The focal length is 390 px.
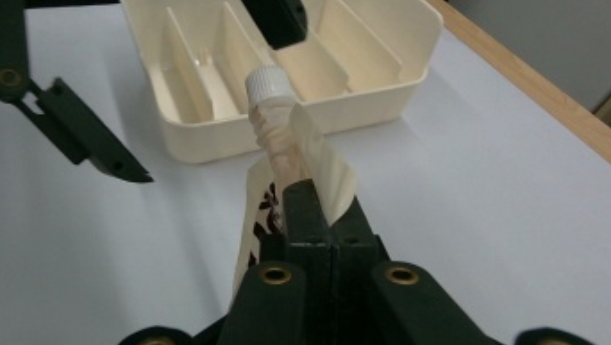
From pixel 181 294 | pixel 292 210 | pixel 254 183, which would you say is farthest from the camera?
pixel 181 294

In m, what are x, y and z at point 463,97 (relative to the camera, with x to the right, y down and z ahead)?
(0.159, -0.076, 0.405)

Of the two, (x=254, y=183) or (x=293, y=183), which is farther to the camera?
(x=254, y=183)

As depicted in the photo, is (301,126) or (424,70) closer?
(301,126)

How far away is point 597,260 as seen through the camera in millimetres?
291

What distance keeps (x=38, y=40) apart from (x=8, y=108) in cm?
10.1

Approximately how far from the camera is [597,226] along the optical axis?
12.36 inches

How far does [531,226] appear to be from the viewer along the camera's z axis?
30.4cm

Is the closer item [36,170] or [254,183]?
[254,183]

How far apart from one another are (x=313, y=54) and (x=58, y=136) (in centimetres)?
24.2

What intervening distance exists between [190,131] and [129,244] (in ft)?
0.273

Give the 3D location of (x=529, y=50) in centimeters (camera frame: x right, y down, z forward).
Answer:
(78.0, -42.3, 141.5)

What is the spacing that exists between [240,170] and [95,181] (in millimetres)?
104

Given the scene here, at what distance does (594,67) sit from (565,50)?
103 mm

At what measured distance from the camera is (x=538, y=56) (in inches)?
54.73

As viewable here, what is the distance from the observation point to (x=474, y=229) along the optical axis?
293 mm

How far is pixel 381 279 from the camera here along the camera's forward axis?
0.069m

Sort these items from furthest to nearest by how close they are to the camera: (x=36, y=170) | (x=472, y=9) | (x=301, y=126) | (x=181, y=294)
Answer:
(x=472, y=9)
(x=36, y=170)
(x=181, y=294)
(x=301, y=126)

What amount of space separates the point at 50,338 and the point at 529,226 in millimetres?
329

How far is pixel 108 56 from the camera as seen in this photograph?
363mm

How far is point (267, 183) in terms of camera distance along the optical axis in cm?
13.2

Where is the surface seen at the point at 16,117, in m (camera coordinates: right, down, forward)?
(-0.231, -0.045, 0.296)

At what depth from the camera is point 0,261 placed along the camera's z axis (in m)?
0.219
